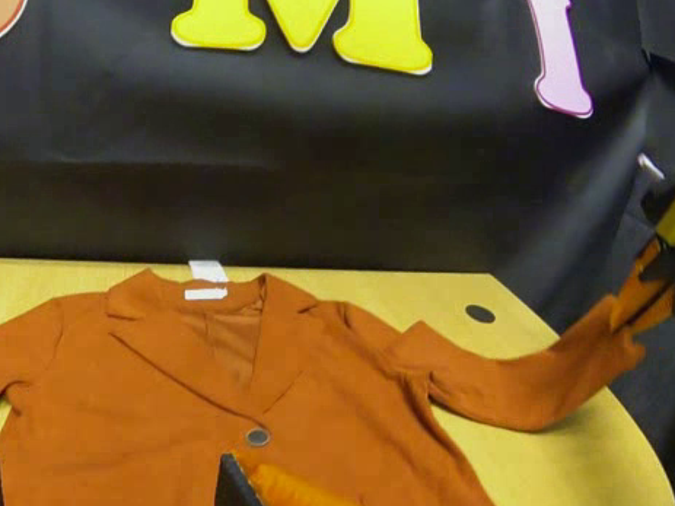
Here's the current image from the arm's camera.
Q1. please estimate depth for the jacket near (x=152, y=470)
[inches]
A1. 11.8 in

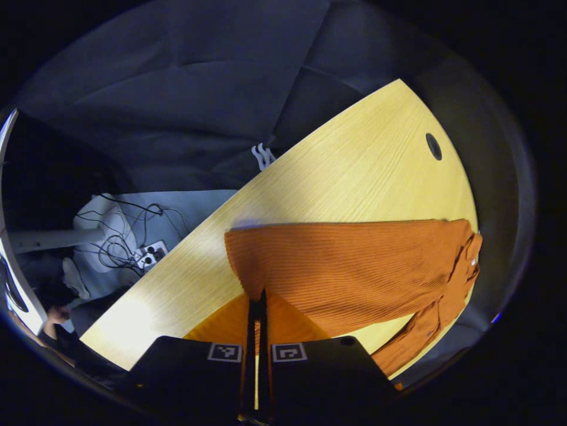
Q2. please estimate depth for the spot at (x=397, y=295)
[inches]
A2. 7.3 in

